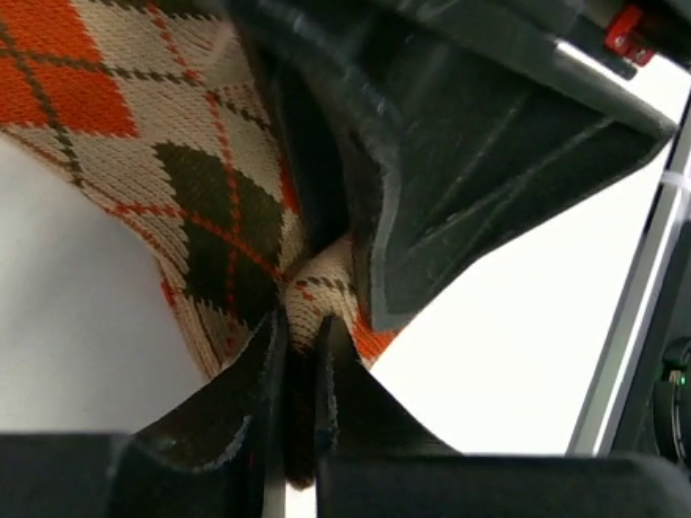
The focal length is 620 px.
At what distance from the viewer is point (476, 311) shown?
0.224 m

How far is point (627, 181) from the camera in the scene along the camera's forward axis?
304 millimetres

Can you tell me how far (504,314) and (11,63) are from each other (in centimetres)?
18.1

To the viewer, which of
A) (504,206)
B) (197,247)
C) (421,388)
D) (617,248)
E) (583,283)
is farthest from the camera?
(617,248)

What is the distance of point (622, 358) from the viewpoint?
279mm

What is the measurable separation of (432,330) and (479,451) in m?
0.049

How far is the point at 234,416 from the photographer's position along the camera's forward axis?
0.086 m

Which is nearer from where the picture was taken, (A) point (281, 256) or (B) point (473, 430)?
(A) point (281, 256)

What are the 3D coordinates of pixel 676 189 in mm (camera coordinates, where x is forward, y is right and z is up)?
(332, 178, 38)

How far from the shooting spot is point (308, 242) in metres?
0.159

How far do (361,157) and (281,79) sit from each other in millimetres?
34

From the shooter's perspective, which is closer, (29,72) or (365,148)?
(365,148)

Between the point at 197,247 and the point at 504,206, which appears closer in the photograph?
the point at 504,206

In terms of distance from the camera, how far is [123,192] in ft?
0.450

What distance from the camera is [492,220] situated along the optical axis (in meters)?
0.128

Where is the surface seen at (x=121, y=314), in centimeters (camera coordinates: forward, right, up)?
(14.4, -5.3, -1.3)

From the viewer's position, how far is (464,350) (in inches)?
8.58

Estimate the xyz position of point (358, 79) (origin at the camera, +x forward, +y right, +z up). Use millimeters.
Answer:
(75, 2, 22)

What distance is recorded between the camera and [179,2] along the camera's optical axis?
0.149 metres

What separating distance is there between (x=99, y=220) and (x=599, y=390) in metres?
0.222

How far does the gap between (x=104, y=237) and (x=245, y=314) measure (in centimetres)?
3.8

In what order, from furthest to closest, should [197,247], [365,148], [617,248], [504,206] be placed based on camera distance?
[617,248] > [197,247] > [504,206] > [365,148]
